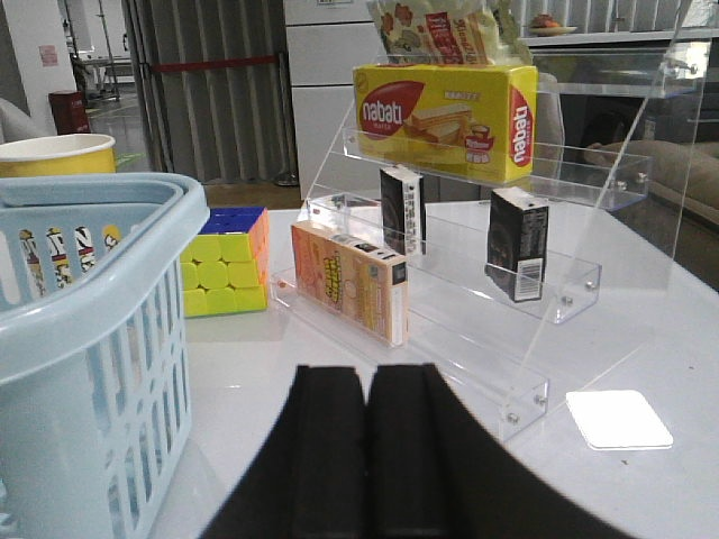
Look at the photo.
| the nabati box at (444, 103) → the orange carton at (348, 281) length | 18.1 cm |
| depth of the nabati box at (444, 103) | 48.6 cm |
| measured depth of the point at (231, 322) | 56.7 cm |
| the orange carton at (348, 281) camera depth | 51.7 cm |
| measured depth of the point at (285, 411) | 9.5 cm |
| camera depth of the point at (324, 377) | 10.4 cm |
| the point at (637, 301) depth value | 56.9 cm |
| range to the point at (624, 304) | 56.3 cm |
